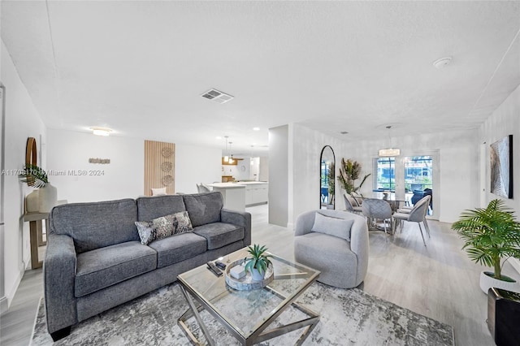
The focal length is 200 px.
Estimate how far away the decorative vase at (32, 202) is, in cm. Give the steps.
Edge pixels: (33, 190), (33, 212)
Physical size ≈ 30.3 cm
Apparent size = 212 - 190 = 22 px
Depth = focal length × physical size / apparent size = 200 × 30.3 / 22 = 275.5 cm
